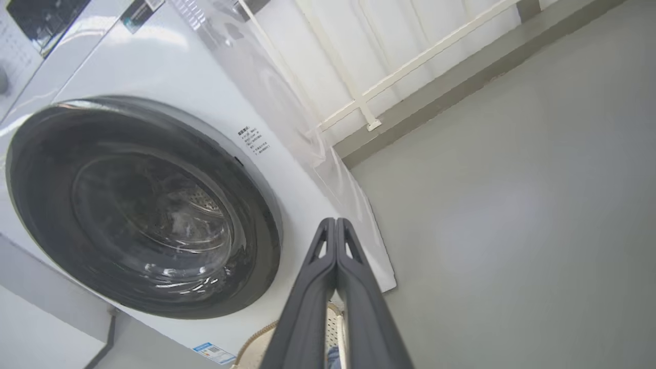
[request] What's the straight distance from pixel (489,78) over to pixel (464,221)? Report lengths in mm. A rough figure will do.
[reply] roughly 745 millimeters
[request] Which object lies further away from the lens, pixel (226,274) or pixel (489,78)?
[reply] pixel (489,78)
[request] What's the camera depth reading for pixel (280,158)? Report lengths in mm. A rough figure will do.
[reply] roughly 409 millimeters
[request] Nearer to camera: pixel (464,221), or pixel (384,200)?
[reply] pixel (464,221)
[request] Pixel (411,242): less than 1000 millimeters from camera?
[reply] yep
